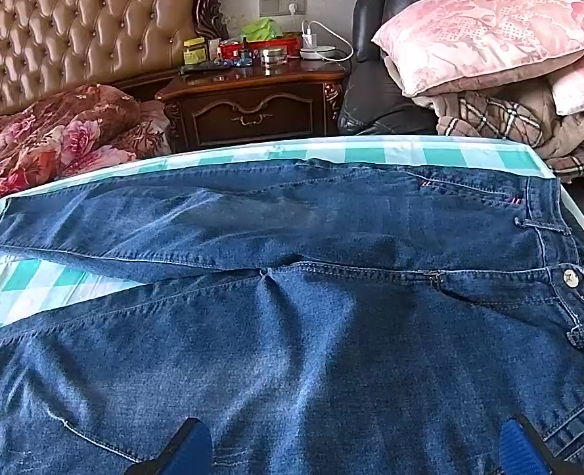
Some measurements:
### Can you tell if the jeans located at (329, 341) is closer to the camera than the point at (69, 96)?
yes

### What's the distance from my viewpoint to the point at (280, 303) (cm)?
33.5 cm

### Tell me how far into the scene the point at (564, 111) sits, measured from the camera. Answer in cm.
67.6 cm

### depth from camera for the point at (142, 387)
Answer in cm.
29.2 cm

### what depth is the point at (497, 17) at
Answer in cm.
66.0 cm

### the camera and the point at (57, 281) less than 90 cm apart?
yes

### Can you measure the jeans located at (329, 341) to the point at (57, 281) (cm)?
35.6 cm

